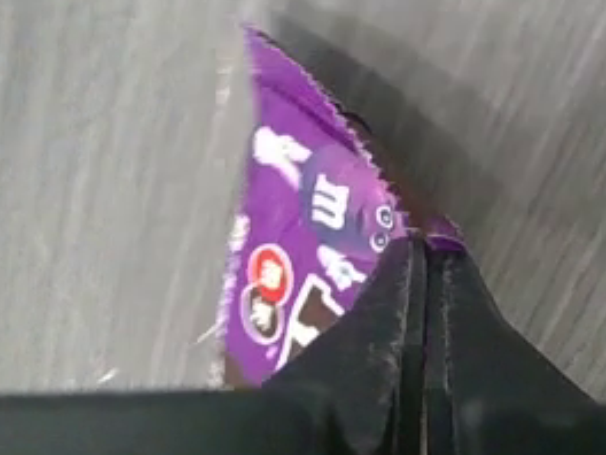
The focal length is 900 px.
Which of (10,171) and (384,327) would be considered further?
(10,171)

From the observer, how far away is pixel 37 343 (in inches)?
10.70

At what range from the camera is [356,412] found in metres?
0.08

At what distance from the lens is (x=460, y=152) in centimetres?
15.8

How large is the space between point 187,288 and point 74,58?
0.06 m

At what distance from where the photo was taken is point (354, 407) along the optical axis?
0.265 ft

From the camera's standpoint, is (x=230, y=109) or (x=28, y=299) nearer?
(x=230, y=109)

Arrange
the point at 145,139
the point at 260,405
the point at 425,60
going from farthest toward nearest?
the point at 145,139
the point at 425,60
the point at 260,405

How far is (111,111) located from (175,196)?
26 mm

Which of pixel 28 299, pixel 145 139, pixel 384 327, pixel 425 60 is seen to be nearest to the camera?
pixel 384 327

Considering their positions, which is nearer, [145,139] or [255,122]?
[255,122]

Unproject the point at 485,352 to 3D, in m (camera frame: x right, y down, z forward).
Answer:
(0.019, 0.013, 0.094)

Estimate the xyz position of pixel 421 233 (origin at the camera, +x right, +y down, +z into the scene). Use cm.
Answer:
(1.9, 0.1, 14.2)

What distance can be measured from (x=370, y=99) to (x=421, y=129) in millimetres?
12

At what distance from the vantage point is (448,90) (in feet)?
0.51

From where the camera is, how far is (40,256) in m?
0.26

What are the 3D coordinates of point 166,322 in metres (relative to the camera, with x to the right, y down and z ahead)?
(-0.032, 0.023, 0.230)

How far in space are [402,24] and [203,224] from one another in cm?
7.4

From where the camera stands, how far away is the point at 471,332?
0.10m

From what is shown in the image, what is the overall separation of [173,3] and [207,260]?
0.191 feet

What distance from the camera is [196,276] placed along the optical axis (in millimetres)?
217

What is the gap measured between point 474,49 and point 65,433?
0.12 metres

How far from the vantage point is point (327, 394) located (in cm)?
8.6
